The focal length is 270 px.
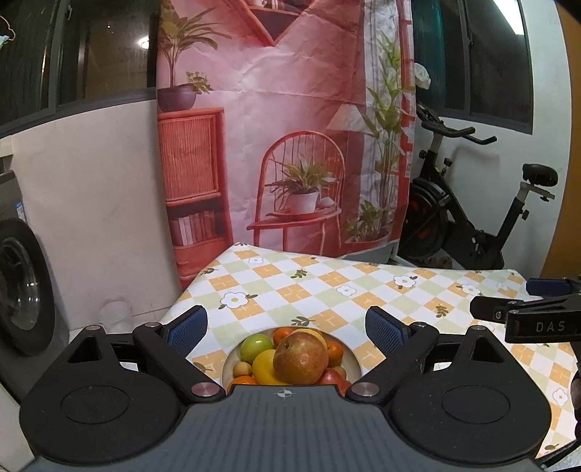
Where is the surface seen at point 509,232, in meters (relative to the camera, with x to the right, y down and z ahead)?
(1.099, -0.061, 0.996)

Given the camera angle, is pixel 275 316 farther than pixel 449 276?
No

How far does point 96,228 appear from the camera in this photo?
3.155ft

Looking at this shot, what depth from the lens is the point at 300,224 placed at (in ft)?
3.71

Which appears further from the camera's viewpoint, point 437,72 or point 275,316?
point 437,72

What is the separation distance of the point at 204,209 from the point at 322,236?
0.56m

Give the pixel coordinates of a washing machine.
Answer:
[21, 283]

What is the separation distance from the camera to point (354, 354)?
371mm

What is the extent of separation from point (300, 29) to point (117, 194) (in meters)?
0.98

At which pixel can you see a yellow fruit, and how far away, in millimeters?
[267, 368], 318 millimeters

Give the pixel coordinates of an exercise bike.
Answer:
(469, 243)

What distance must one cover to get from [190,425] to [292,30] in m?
1.11

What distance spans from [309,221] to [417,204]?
30.04 inches

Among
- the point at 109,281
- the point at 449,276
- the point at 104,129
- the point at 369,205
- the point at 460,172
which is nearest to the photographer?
the point at 449,276

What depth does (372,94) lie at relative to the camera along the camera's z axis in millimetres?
1063

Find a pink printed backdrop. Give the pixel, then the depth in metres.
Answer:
[283, 126], 0.925 metres

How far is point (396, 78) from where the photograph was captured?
3.594 ft

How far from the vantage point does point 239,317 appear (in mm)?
491

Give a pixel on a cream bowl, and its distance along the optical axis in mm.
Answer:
[354, 358], 368 mm

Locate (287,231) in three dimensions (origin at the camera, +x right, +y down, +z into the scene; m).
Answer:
(0.010, -0.058, 1.112)

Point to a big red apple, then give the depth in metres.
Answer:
[300, 358], 0.277 metres

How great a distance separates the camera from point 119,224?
1009 millimetres

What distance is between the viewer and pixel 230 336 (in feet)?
1.46
